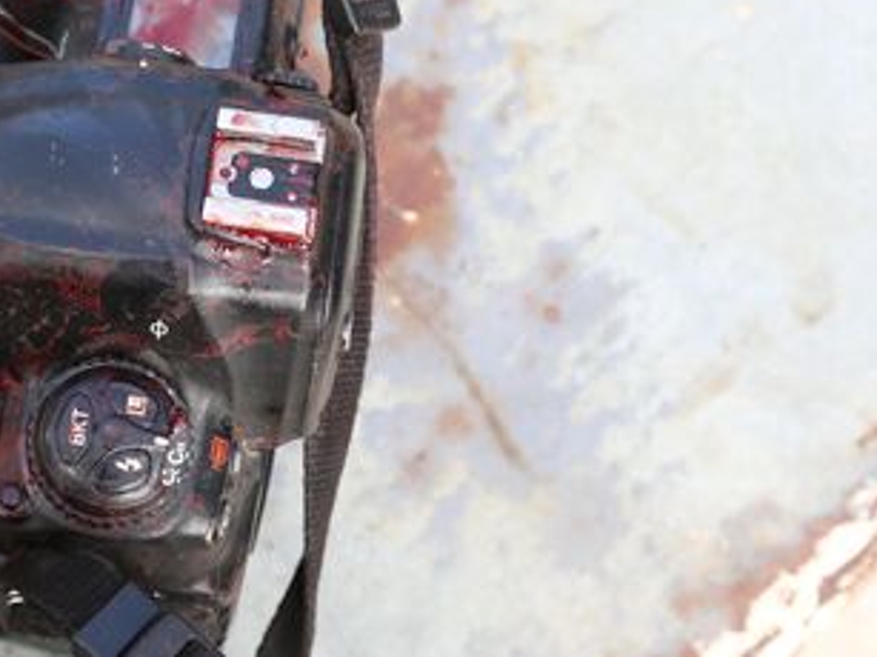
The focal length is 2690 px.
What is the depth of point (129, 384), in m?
0.494
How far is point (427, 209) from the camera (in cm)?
64.5
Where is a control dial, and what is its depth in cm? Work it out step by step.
Position in the image: (112, 441)
Edges: (38, 421), (192, 461)
Size in the image = √((192 - 38)² + (461 - 421)²) = 159 px
Real size ≈ 2.9 cm
Distance from the camera = focal length × real size / size in the image = 2690 × 2.9 / 159 = 49.1 cm
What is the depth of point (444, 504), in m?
0.621
